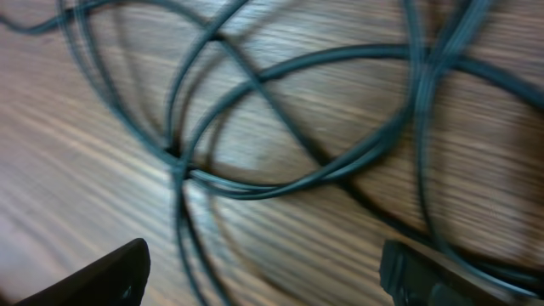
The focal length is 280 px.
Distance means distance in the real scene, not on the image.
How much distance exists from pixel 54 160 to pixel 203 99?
0.130m

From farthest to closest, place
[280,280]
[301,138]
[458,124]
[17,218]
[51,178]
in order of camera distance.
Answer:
[17,218]
[51,178]
[280,280]
[301,138]
[458,124]

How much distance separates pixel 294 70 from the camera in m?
0.100

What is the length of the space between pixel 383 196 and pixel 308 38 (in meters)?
0.061

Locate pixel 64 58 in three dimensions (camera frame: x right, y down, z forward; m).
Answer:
(-0.114, -0.052, 0.152)

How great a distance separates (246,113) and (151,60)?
0.054 m

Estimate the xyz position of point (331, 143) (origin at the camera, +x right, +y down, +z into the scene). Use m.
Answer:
(0.023, -0.003, 0.101)

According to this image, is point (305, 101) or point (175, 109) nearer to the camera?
point (305, 101)

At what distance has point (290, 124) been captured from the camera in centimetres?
10.4

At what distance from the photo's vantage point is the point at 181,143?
13.1 cm

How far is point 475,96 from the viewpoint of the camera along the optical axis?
8.0 centimetres

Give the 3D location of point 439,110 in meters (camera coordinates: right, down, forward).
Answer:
(0.053, -0.013, 0.084)

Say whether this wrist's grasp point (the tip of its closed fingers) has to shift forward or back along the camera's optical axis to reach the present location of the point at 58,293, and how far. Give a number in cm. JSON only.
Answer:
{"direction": "back", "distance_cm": 3.6}

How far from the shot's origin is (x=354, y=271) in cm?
10.8

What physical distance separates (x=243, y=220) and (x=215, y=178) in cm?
2.3

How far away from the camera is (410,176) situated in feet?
0.301

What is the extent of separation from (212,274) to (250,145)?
0.075m

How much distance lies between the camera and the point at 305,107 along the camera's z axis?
10.2 centimetres

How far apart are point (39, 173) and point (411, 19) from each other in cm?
23.7

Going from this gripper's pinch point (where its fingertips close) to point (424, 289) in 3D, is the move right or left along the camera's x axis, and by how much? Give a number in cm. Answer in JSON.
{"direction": "right", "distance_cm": 4.1}

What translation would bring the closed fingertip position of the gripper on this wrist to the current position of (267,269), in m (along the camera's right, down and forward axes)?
(-0.001, 0.019, 0.031)

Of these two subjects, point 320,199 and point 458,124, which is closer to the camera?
point 458,124

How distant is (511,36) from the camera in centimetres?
7.4

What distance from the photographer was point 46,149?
180 millimetres

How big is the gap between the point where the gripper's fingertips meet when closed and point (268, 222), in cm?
2.6

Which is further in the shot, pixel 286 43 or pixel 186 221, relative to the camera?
pixel 186 221

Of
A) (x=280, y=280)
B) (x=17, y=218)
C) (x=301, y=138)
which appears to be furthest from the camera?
(x=17, y=218)
